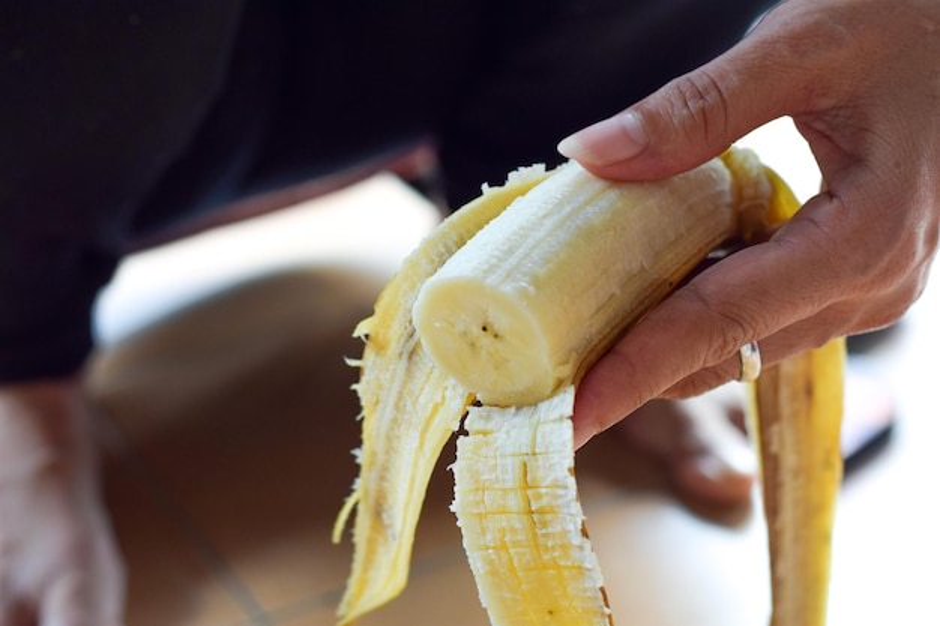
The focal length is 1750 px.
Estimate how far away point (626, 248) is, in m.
0.434
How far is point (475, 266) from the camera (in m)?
0.408
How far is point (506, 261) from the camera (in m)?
0.410
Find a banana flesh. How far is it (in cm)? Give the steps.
Position in the image: (566, 276)
Endpoints: (434, 358), (729, 177)
Size in pixels = √((729 - 434)² + (358 - 177)²) = 346 px
Actual size ≈ 8.3 cm
Depth = focal length · actual size / size in pixels = 1750 · 8.3 / 346 = 42.0 cm
